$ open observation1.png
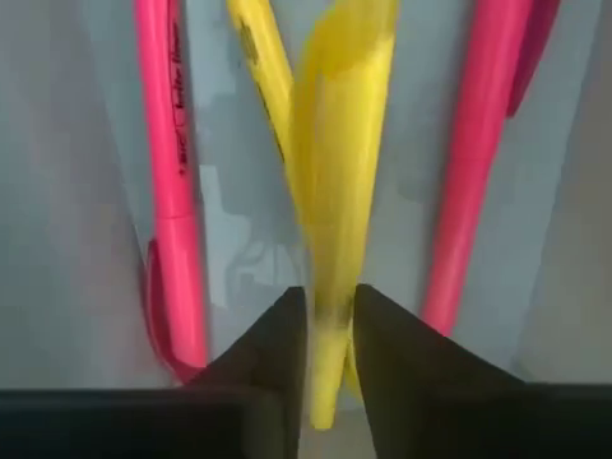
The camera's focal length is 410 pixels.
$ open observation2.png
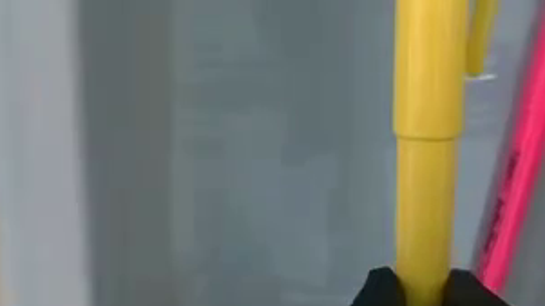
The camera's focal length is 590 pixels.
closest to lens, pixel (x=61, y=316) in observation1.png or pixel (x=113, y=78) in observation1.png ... pixel (x=113, y=78) in observation1.png
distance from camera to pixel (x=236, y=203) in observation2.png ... 189 millimeters
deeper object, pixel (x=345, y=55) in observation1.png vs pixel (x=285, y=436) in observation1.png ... pixel (x=345, y=55) in observation1.png
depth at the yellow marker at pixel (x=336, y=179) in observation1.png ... 92 millimeters
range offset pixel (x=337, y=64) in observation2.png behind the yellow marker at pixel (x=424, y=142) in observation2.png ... 85 millimeters
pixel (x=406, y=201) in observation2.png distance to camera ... 93 millimeters
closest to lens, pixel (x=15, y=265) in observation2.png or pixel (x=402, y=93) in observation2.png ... pixel (x=402, y=93) in observation2.png
